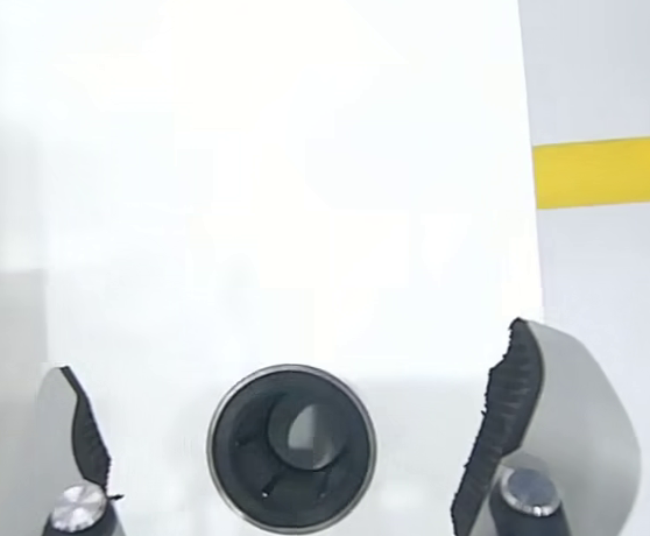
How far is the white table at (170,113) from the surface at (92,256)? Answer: roughly 7.2 centimetres
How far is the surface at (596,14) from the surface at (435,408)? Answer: roughly 90.7 centimetres
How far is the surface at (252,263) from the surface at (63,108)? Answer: roughly 11.5 centimetres
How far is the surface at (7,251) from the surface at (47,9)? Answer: roughly 11.4 centimetres
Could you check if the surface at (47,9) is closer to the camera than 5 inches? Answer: no
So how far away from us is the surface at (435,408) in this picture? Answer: 22.2 centimetres or so.
